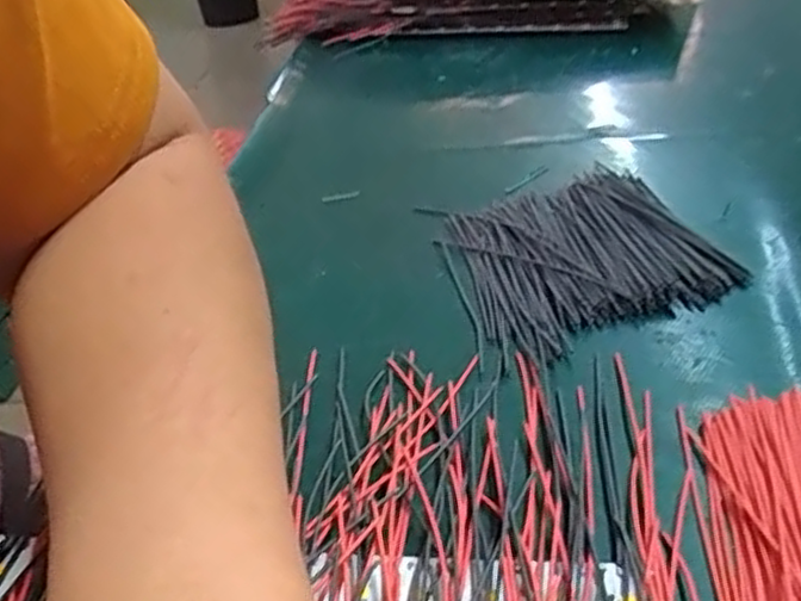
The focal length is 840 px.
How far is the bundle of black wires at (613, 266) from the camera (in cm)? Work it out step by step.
Edge pixels: (478, 336), (715, 246)
True size: about 12.2 cm
Apparent size = sqrt((715 - 478)^2 + (336 - 246)^2) = 254 px
Depth = focal length * true size / apparent size = 840 * 12.2 / 254 = 40.3 cm
